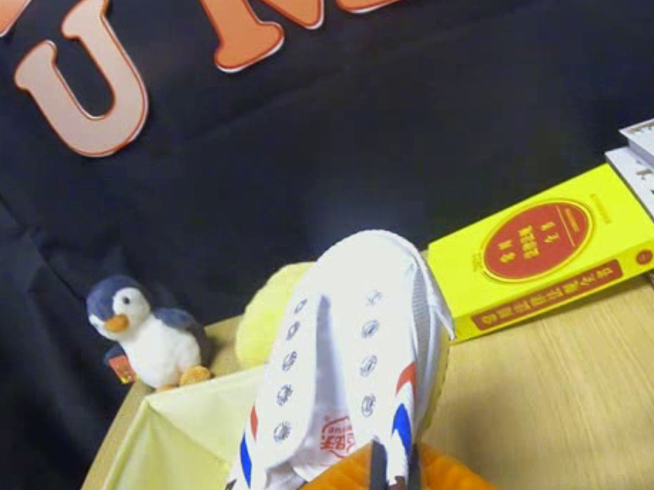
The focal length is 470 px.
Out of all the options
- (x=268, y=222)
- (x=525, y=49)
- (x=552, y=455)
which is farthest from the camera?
(x=268, y=222)

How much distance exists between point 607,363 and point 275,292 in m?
0.35

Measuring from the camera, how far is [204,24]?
0.62 m

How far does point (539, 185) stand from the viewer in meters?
0.65

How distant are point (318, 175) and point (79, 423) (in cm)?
91.1

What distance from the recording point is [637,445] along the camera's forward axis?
0.26m

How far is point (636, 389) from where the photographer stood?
30.7 cm

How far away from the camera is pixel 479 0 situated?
53.2 cm

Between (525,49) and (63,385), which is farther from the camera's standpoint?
(63,385)

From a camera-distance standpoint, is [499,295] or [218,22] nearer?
[499,295]

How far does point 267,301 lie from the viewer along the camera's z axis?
0.51 meters

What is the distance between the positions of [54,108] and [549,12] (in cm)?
87.1

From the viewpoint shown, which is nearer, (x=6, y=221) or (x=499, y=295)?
(x=499, y=295)

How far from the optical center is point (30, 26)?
675 millimetres

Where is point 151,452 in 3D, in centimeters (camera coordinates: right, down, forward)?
(-16.1, 20.6, 35.5)

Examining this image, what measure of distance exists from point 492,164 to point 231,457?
56.6cm

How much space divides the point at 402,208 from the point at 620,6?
0.50 metres

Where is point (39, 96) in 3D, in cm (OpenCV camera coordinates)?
(-58.3, -33.4, 75.7)

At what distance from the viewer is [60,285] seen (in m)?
0.99

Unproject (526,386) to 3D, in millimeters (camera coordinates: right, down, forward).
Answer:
(177, 148, 376)

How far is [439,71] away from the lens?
603 mm

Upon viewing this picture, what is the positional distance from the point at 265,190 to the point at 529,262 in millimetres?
469

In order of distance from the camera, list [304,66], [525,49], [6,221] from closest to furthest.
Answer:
[525,49], [304,66], [6,221]
